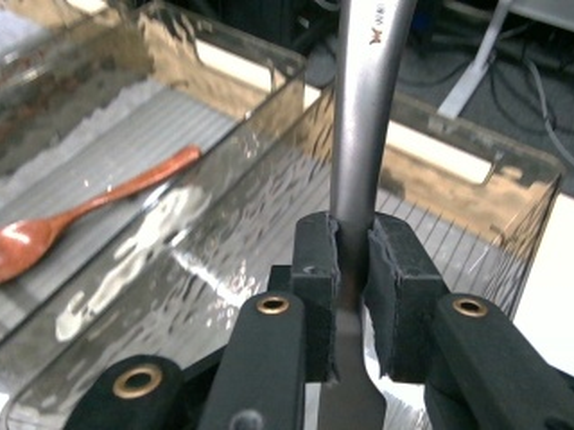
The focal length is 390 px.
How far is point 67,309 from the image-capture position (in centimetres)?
18.8

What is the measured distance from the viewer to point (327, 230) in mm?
86

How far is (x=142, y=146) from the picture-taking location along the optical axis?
33.6 centimetres

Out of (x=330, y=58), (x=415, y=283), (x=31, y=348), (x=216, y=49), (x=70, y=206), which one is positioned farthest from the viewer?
(x=330, y=58)

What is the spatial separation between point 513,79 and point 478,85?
0.494 feet

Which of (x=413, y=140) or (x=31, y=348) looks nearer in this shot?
(x=31, y=348)

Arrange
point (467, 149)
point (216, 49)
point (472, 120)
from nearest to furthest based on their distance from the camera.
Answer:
point (467, 149), point (216, 49), point (472, 120)

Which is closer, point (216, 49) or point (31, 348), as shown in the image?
point (31, 348)

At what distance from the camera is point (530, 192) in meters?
0.237

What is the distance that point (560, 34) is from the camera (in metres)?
1.462

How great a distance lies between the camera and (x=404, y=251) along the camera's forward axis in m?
0.078

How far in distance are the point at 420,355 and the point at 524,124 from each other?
58.21 inches

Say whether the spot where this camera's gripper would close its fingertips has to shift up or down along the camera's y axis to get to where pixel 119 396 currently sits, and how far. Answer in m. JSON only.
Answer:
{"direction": "down", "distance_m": 0.018}

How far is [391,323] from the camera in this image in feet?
0.241

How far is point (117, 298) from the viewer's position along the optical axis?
0.583ft

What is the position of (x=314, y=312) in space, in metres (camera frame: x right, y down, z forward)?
(0.005, 0.018, 0.072)

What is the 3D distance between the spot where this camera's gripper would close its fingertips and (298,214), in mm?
175

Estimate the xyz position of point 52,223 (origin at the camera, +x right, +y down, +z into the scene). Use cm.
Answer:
(-16.0, 0.6, 27.6)

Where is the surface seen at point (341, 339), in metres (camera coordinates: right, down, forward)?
(0.013, 0.029, 0.090)

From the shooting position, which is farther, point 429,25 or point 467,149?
point 429,25

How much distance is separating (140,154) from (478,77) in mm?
1406

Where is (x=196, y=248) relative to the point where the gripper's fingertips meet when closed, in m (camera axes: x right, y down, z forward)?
(-0.064, 0.011, 0.102)

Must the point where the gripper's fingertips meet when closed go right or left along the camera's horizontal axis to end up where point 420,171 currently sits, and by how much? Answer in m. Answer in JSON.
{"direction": "right", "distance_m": 0.082}

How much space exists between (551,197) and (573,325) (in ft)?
0.297

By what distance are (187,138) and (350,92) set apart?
0.281 m

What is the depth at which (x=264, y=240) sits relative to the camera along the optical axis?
0.275 metres

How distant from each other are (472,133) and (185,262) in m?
0.186
